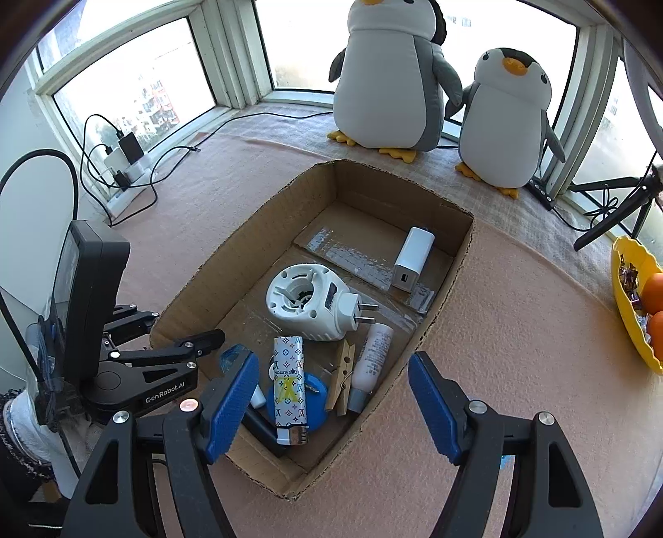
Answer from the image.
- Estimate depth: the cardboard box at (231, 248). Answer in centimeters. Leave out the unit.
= 21.4
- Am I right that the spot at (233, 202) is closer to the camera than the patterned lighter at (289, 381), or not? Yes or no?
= No.
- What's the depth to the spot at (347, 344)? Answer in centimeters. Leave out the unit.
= 20.0
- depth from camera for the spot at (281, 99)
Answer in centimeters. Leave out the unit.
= 49.0
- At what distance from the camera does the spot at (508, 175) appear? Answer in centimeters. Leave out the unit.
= 26.8
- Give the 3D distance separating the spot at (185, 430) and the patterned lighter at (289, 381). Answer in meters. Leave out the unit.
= 0.117
